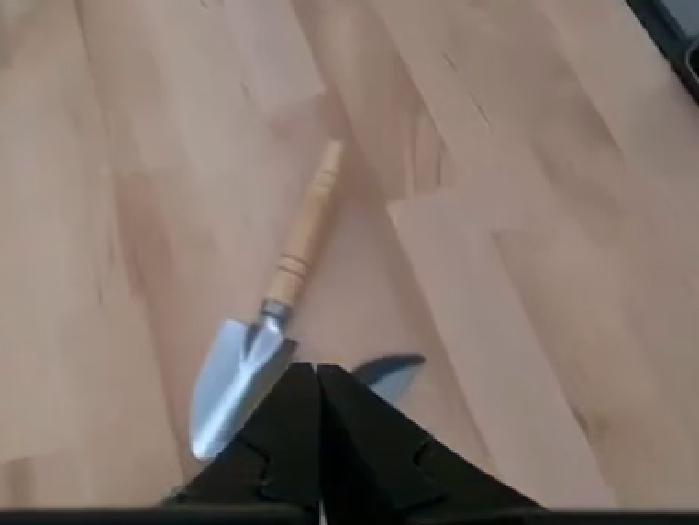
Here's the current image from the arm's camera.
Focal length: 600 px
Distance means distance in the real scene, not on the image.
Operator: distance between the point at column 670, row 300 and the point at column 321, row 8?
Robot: I'd say 26.6cm.
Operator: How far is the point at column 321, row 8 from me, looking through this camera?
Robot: Somewhere near 39.3cm.
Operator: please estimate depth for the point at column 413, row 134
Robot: 35.7cm or so.
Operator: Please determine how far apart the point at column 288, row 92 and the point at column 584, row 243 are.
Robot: Estimated: 18.7cm.
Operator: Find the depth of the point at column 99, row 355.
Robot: I'd estimate 28.4cm.
